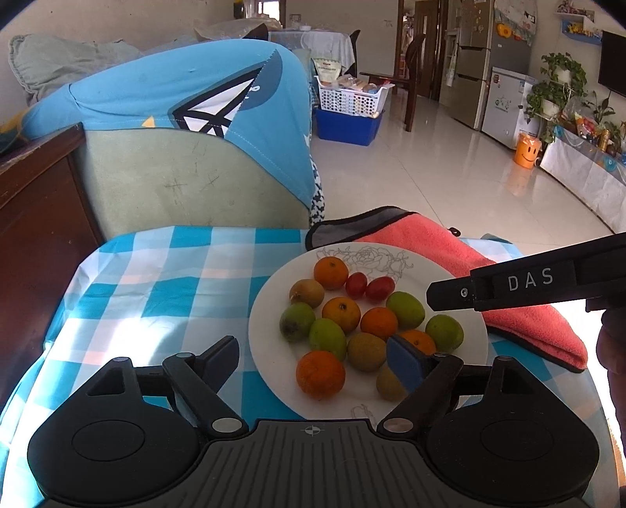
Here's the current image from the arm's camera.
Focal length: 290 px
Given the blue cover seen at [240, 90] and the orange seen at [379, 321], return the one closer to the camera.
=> The orange is nearer the lens.
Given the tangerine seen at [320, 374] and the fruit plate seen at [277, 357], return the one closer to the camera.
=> The tangerine is nearer the lens.
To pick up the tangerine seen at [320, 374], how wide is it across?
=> The tangerine seen at [320, 374]: about 3.1 cm.
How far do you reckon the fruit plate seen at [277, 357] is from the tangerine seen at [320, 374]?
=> Close to 4.8 cm.
